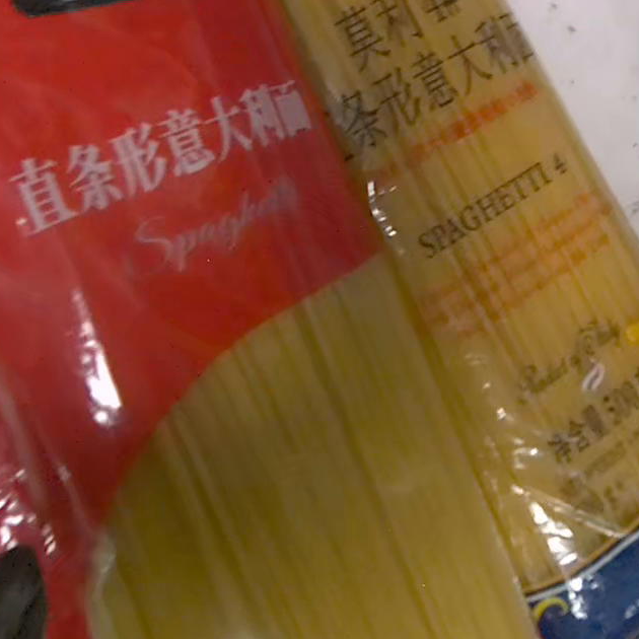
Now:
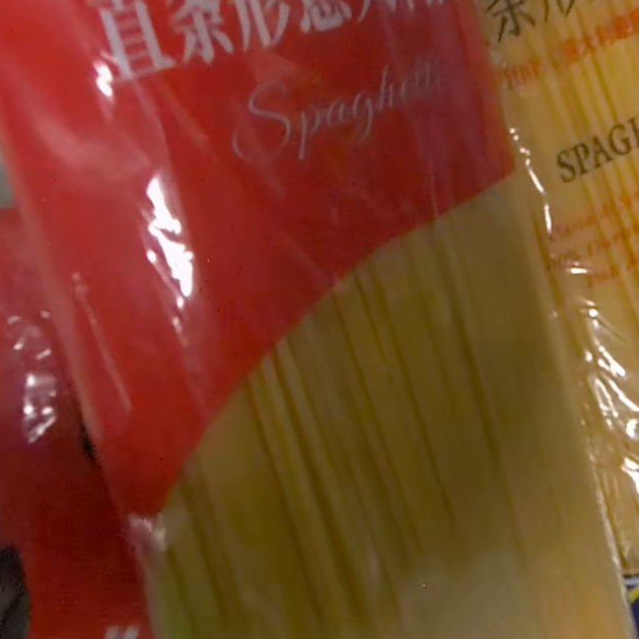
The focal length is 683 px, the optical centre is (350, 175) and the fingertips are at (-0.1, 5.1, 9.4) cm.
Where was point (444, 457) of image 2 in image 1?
[320, 490]
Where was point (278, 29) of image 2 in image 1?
[156, 177]
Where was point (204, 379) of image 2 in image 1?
[116, 445]
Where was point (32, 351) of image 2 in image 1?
out of view
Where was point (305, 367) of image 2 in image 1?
[198, 427]
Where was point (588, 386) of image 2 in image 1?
[473, 426]
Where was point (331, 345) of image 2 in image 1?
[217, 407]
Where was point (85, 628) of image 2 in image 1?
out of view
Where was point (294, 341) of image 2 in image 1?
[187, 407]
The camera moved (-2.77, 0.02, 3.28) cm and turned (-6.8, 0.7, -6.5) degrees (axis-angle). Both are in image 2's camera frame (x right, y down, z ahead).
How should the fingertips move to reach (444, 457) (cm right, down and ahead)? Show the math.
Same point in image 1: (320, 490)
Lens distortion: small
Without the rotation = (320, 490) rotated by (6.8, -0.7, 6.5) degrees = (284, 391)
Disparity in x = 284 - 444 = -160 px
Pixels from centre = 284 - 350 = -66 px
Depth = (focal length * move right - pixels from centre * move ahead) / disparity = (683 * (-2.77) - (-66) * 3.28) / (-160) = (-1891.91 - (-216.48)) / (-160) = -1675.43 / (-160) = 10.5 cm
Right of the camera ≈ 1.4 cm
Down from the camera ≈ 4.0 cm
From the fingertips = (right, down, depth) - fingertips = (1.4, 4.0, 10.5) - (-0.1, 5.1, 9.4) = (1.5, -1.1, 1.1) cm
Between the fingers? maybe
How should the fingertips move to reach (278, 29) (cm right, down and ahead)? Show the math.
Same point in image 1: (156, 177)
Lens distortion: small
Without the rotation = (156, 177) rotated by (6.8, -0.7, 6.5) degrees = (151, 73)
Disparity in x = 151 - 278 = -127 px
Pixels from centre = 151 - 350 = -199 px
Depth = (focal length * move right - pixels from centre * move ahead) / disparity = (683 * (-2.77) - (-199) * 3.28) / (-127) = (-1891.91 - (-652.72)) / (-127) = -1239.19 / (-127) = 9.8 cm
Right of the camera ≈ -1.0 cm
Down from the camera ≈ -1.9 cm
From the fingertips = (right, down, depth) - fingertips = (-1.0, -1.9, 9.8) - (-0.1, 5.1, 9.4) = (-0.9, -7.0, 0.4) cm
Between the fingers? no
